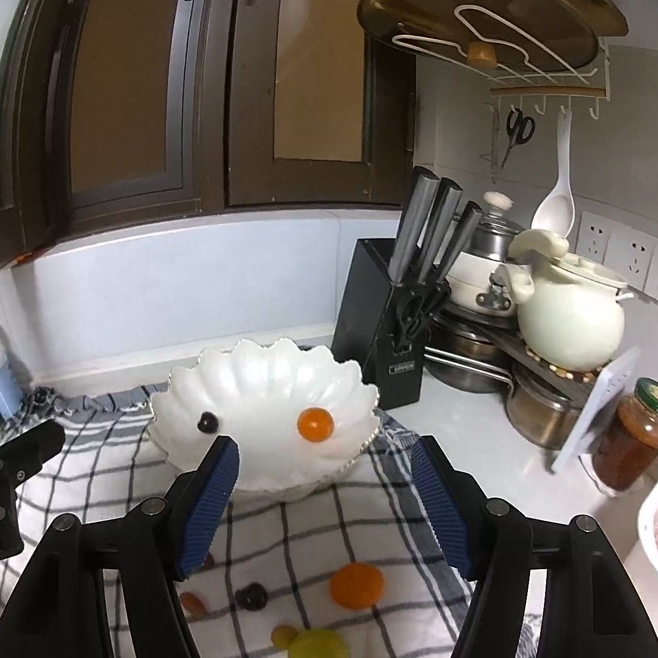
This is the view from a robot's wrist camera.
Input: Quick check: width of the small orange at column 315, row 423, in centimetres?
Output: About 4.6 cm across.
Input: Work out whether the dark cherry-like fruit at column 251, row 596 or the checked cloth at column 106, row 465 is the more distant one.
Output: The checked cloth is farther.
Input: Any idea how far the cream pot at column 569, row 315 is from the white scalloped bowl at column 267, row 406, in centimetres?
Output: The distance is about 41.5 cm.
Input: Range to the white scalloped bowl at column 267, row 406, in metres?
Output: It's 0.464 m away.
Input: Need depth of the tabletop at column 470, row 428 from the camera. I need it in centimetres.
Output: The camera is 44.3 cm from the tabletop at column 470, row 428.
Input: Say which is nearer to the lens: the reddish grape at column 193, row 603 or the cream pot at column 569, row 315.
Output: The reddish grape, it seems.
